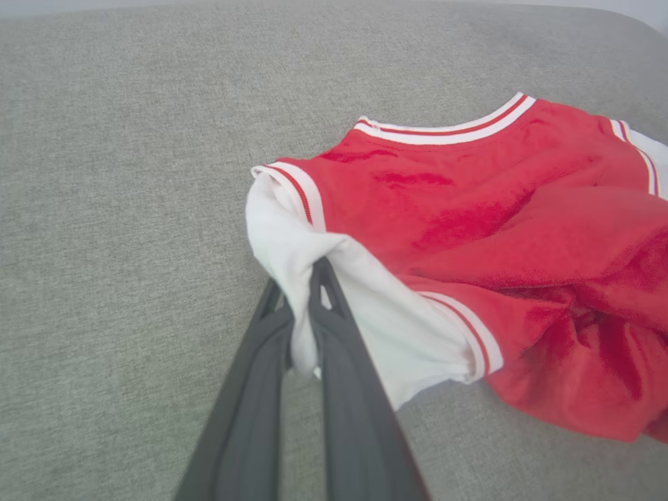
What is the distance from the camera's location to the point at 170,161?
19.4cm

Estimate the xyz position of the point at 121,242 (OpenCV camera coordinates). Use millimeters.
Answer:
(-109, -4, 169)

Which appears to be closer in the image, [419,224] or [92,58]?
[419,224]

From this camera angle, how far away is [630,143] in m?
0.272

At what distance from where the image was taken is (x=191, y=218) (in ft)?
0.596

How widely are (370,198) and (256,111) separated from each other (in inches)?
3.94

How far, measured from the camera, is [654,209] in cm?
14.4

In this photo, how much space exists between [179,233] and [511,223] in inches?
7.00

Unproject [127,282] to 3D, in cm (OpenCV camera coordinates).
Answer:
(-10.1, 1.6, 16.1)

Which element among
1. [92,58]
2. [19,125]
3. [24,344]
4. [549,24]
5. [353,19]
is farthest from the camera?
[549,24]

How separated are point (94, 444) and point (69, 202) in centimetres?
12.1

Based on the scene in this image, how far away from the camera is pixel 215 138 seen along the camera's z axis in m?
0.207

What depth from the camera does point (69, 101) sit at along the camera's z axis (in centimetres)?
20.2

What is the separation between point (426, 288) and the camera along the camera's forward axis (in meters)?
0.155

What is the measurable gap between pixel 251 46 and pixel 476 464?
0.308 metres

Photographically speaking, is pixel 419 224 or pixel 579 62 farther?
pixel 579 62

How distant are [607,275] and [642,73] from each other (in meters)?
0.370

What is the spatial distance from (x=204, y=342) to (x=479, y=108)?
255 mm

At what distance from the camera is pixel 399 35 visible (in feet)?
0.983

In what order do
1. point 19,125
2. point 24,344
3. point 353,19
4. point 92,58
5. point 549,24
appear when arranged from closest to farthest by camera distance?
1. point 24,344
2. point 19,125
3. point 92,58
4. point 353,19
5. point 549,24

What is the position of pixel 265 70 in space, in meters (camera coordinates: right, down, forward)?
(-0.051, -0.133, 0.245)

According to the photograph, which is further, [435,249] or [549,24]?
[549,24]

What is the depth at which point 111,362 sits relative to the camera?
5.78 inches
